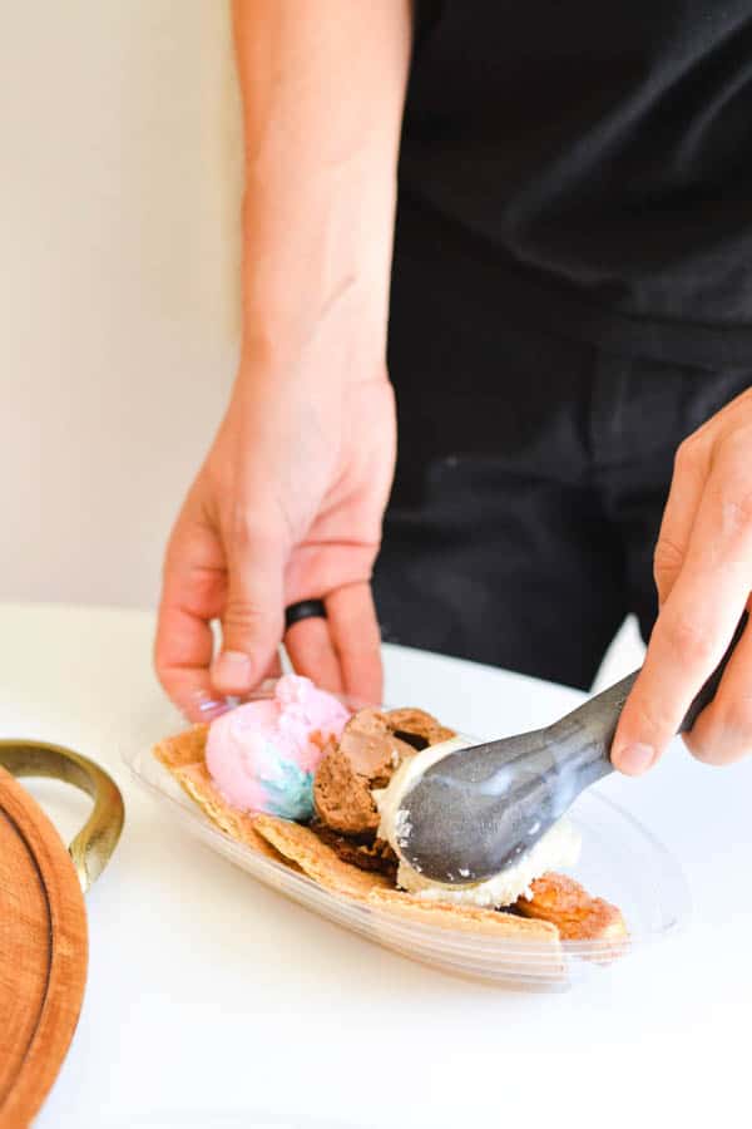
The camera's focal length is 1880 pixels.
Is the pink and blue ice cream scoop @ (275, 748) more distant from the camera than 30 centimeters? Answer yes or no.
Yes.
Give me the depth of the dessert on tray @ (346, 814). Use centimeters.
74.2
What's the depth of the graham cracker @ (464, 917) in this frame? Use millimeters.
685
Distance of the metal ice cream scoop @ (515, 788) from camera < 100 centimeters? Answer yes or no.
Yes.
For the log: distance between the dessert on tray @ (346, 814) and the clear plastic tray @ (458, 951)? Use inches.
3.2
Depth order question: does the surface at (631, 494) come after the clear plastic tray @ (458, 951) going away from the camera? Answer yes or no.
Yes.
